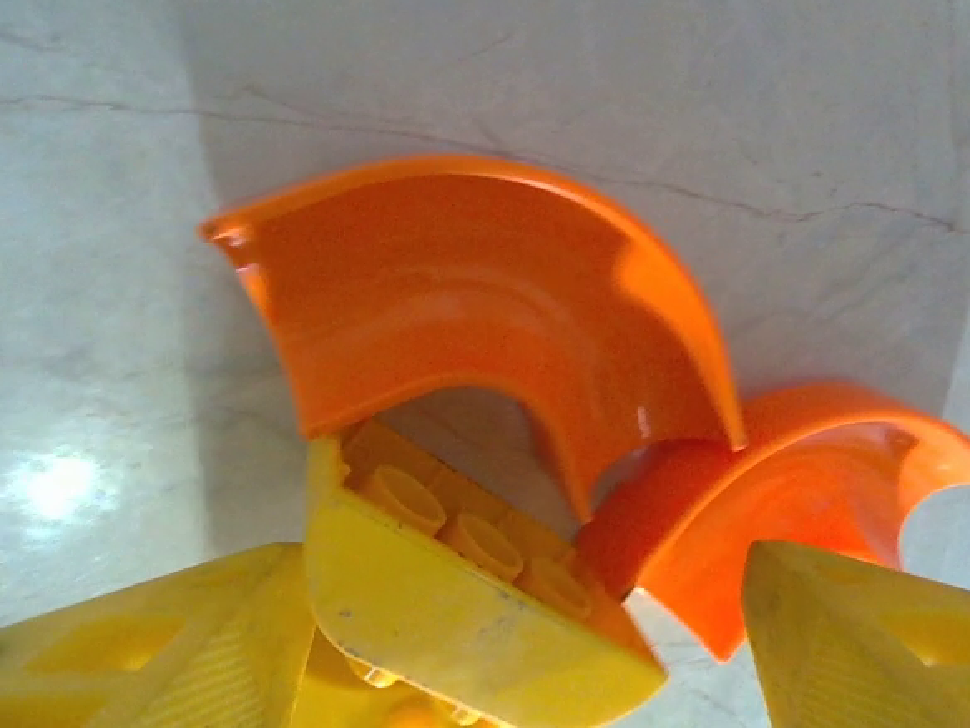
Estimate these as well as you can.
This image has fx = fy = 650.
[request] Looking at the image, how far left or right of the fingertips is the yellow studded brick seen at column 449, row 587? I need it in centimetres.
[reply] 1.0 left
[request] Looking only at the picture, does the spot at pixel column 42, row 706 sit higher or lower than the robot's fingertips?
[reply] lower
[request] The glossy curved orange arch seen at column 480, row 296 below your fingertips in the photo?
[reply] no
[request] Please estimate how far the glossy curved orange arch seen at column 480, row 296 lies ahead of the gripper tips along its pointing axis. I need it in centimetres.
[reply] 1.9
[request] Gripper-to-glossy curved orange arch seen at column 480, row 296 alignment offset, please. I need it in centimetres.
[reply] 0.7 left and 3.6 up
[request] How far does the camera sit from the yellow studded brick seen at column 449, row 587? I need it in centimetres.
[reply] 8.5
